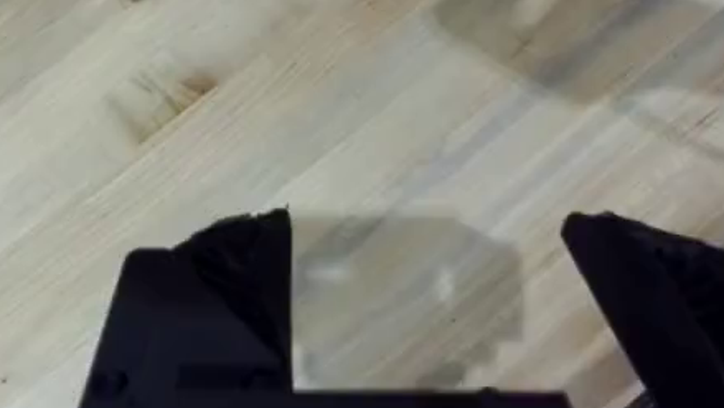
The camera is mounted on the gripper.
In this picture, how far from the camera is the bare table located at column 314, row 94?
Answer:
About 443 millimeters
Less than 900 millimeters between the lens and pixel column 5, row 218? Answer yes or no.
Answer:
Yes
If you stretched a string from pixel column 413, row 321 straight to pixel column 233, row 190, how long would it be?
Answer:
About 159 millimeters
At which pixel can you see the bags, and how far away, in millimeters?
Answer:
This photo doesn't show any bags.
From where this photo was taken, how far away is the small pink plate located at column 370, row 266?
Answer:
This image doesn't seem to have a small pink plate in it.
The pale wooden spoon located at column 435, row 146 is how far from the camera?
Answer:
The camera can't see the pale wooden spoon from here.
